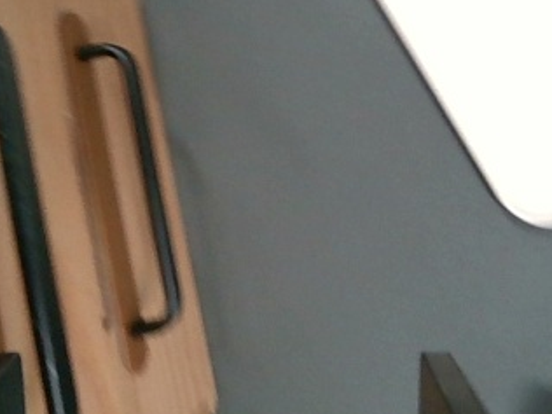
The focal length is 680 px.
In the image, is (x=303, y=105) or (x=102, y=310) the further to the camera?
(x=303, y=105)

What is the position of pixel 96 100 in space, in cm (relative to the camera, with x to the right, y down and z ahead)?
(-10.3, -6.1, 37.9)

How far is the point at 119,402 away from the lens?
35.7 cm

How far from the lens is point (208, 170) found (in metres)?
0.510

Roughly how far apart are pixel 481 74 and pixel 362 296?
17.9 cm

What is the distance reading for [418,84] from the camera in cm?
47.3

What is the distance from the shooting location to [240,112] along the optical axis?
1.637 feet

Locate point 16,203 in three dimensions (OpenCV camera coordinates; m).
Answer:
(-0.097, -0.001, 0.249)

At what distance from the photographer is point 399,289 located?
19.55 inches

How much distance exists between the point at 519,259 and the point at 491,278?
23 millimetres

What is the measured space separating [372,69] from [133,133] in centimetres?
17.9

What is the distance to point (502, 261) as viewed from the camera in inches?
18.92

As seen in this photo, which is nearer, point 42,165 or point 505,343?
point 42,165

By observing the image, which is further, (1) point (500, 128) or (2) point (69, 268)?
(1) point (500, 128)

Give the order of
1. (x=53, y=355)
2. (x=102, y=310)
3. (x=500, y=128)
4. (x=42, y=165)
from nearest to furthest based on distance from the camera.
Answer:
(x=53, y=355)
(x=42, y=165)
(x=102, y=310)
(x=500, y=128)

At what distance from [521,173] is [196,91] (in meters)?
0.240

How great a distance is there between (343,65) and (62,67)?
0.213 m

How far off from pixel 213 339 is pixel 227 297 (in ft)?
0.116

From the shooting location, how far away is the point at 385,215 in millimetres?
491

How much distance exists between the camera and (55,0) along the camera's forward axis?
348mm

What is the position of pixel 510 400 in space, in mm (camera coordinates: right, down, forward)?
(165, 135, 494)

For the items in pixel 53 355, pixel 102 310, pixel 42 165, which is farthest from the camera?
pixel 102 310

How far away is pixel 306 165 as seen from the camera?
49.6cm
